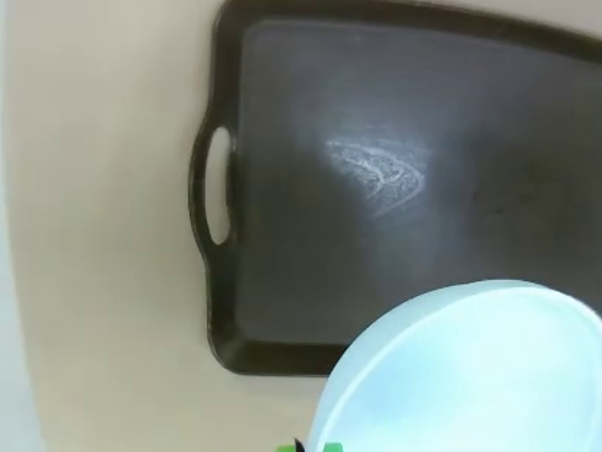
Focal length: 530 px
the point at (295, 15) depth estimate:
37 centimetres.
measured distance the point at (350, 88) to the point at (112, 137):
18 centimetres.
larger camera distance the point at (570, 333) or the point at (407, 54):
The point at (407, 54).
the point at (66, 327) depth from viewpoint:
41 centimetres.
